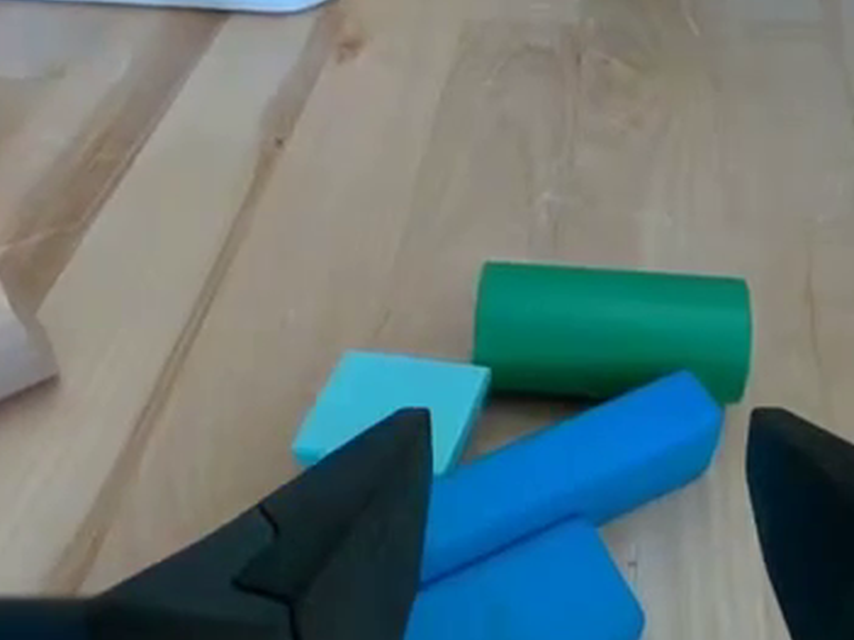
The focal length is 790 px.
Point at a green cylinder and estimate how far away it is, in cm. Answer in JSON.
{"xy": [614, 329], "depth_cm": 17.4}
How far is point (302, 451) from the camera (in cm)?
16.6
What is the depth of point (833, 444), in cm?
9.1
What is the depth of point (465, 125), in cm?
26.4
